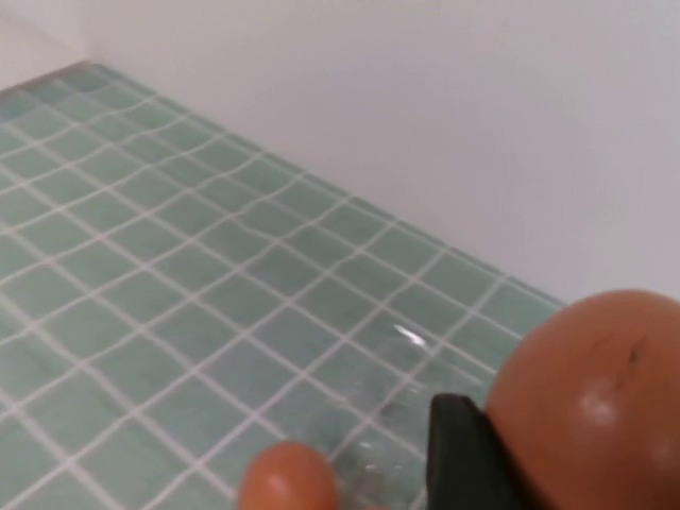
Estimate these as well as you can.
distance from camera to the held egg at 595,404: 4 inches
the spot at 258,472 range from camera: 10 inches
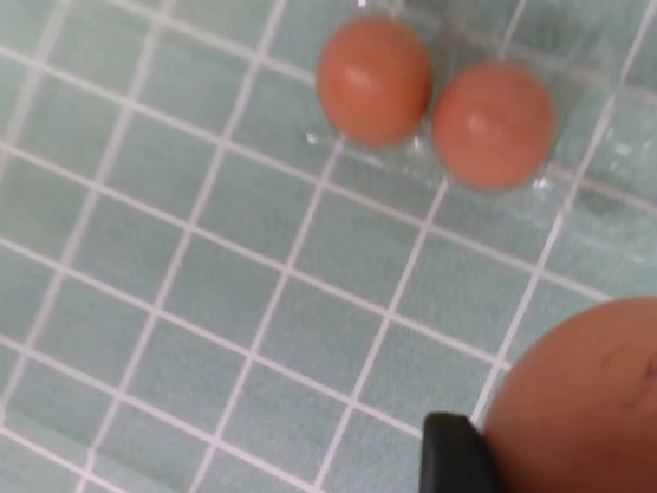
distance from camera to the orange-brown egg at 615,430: 4 inches
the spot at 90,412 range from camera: 12 inches
